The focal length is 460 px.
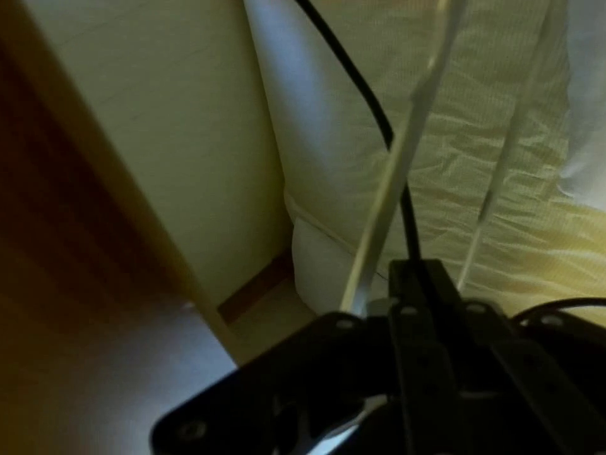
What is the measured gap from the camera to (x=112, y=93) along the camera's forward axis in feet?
3.608

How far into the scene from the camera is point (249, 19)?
114.4cm

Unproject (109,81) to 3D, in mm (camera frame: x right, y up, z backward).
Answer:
(-435, 329, -1083)

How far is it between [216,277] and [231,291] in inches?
5.14

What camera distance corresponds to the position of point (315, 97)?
3.671 feet

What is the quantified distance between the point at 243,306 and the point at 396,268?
177.0 cm

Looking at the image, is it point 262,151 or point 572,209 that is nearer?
point 572,209

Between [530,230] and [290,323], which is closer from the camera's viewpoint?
[530,230]

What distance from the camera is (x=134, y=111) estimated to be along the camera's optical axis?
1.157 metres

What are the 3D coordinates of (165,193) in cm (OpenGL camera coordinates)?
(-39.1, 9.7, -135.9)

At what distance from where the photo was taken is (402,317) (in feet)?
0.400

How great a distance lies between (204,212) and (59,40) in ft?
2.096

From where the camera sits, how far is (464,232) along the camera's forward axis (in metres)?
1.035

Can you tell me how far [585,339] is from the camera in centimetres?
10.7

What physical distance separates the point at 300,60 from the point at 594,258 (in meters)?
0.741

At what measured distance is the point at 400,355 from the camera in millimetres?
99

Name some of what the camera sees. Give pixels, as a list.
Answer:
- thin black cable (363, 83)

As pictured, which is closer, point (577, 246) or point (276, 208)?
point (577, 246)
